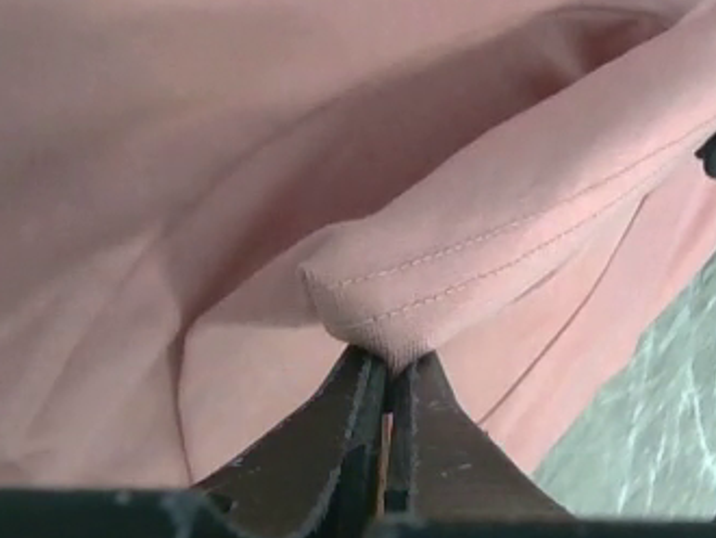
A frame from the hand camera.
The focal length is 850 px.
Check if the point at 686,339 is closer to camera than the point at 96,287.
No.
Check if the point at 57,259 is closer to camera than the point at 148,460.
Yes.
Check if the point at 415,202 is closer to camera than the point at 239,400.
Yes.
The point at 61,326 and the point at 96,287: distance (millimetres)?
Approximately 10 mm.
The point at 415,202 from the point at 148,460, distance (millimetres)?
Roughly 92 mm.
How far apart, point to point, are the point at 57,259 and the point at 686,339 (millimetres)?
Estimated: 304 mm.
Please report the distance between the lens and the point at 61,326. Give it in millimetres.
I'd say 177 mm.
